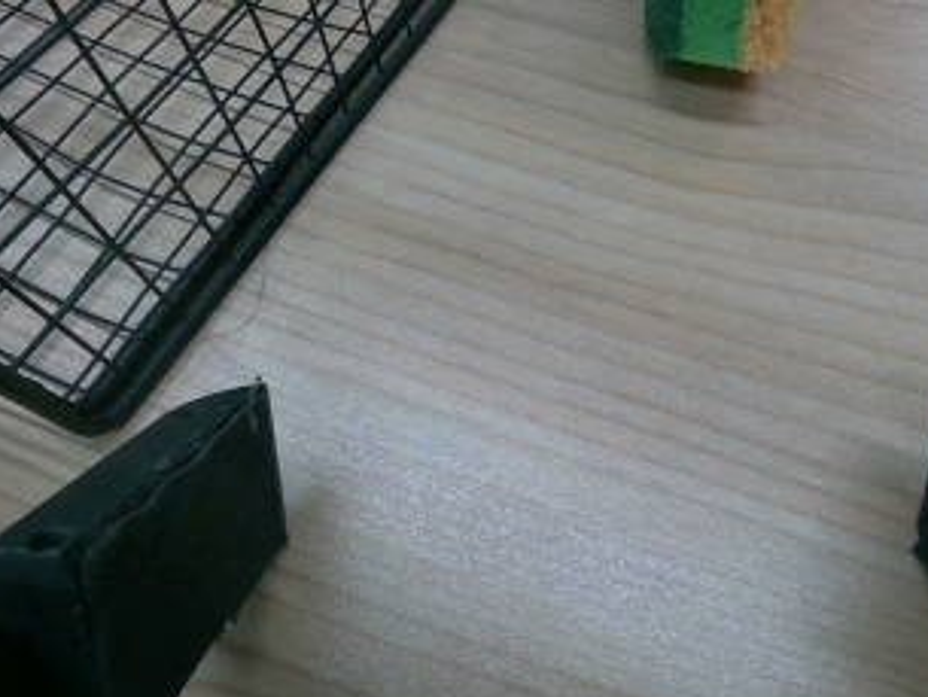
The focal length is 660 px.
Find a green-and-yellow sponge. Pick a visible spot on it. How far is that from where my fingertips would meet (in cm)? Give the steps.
Where the fingertips would meet: pixel (592, 403), depth ≈ 11.2 cm
Green-and-yellow sponge: pixel (728, 35), depth ≈ 11.8 cm
Ahead = object depth − fingertip depth = 11.8 − 11.2 = 0.6 cm
Right of the fingertips ≈ 2.5 cm
Down from the fingertips ≈ -6.6 cm
Total distance = √(ahead² + right² + down²) = √(0.6² + 2.5² + (-6.6)²) = 7.1 cm
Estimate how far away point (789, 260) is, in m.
0.12
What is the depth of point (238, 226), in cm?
11.8
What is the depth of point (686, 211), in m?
0.12
